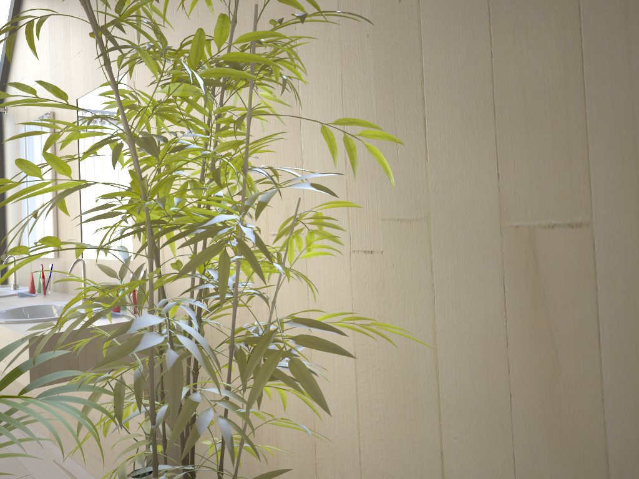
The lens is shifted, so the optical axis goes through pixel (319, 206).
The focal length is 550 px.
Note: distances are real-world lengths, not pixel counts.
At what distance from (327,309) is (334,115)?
1.77 feet

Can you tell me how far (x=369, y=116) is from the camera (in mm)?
1423

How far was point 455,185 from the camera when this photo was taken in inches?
48.6

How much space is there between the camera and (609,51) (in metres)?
0.99

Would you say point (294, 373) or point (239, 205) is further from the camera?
point (239, 205)

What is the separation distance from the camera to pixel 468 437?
1.22 m

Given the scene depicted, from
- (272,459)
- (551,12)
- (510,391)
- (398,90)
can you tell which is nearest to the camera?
(551,12)

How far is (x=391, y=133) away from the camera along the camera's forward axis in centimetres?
137

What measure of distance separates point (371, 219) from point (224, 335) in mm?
814

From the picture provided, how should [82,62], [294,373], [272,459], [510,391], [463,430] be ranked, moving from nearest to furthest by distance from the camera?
[294,373] → [510,391] → [463,430] → [272,459] → [82,62]

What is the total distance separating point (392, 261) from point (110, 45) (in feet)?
6.45

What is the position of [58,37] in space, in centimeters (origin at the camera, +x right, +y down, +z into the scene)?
(-151, -98, 320)

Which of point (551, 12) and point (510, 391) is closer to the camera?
point (551, 12)

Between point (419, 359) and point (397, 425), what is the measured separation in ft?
0.63

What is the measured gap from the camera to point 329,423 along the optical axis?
1551 mm

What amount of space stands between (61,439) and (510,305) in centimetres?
263

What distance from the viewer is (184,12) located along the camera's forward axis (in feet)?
6.95

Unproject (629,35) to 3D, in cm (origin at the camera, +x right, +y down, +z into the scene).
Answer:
(54, -30, 97)

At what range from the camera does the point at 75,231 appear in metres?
3.04

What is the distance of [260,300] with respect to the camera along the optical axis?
5.85ft

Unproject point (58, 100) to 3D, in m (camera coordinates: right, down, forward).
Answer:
(-1.52, -0.62, 3.22)

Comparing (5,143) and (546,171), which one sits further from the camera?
(5,143)

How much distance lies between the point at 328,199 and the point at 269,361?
75cm
